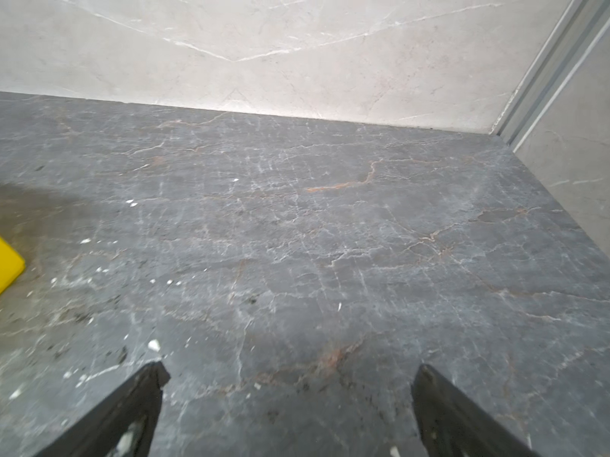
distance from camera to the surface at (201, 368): 0.16 m
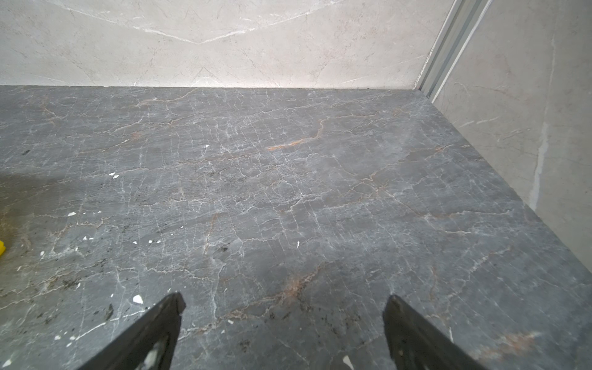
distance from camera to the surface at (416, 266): 0.18 m
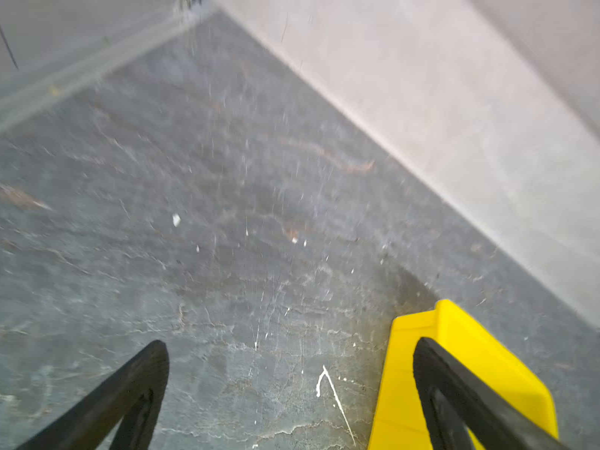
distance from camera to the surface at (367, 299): 0.33 m
